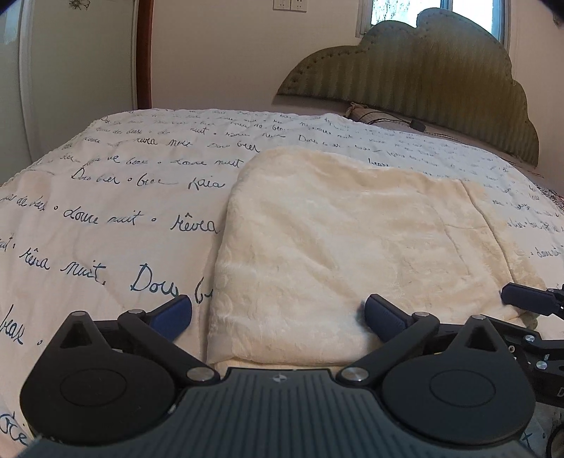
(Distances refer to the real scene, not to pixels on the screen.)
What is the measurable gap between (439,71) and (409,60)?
0.696 feet

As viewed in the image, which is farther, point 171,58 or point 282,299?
point 171,58

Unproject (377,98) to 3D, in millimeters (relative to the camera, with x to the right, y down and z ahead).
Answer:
(535, -757, 1219)

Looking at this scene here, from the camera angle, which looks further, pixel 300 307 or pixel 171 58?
pixel 171 58

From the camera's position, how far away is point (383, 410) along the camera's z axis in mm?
47

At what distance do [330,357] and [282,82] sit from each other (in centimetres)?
142.3

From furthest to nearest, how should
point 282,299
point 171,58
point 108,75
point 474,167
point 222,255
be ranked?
point 171,58
point 108,75
point 474,167
point 222,255
point 282,299

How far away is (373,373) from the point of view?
61 millimetres

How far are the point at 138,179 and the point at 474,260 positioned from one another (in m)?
0.350

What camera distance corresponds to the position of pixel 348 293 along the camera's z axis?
140 mm

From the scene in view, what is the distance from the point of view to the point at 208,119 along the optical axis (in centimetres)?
50.5

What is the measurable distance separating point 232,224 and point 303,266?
51 millimetres

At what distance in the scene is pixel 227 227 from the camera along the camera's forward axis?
164 mm

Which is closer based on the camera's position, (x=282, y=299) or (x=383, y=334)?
(x=383, y=334)

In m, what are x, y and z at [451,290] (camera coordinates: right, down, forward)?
(0.117, 0.036, 0.149)

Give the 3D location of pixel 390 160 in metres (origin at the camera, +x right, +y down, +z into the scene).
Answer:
(0.187, -0.129, 0.402)

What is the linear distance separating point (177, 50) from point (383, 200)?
148.0cm

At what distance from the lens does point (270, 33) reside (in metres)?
1.064

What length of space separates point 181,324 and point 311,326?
6.5 centimetres

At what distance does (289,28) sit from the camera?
1.045 metres

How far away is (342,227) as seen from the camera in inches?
7.15

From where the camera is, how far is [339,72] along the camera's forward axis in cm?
114.8

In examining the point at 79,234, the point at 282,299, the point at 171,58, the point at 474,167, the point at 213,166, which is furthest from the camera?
the point at 171,58
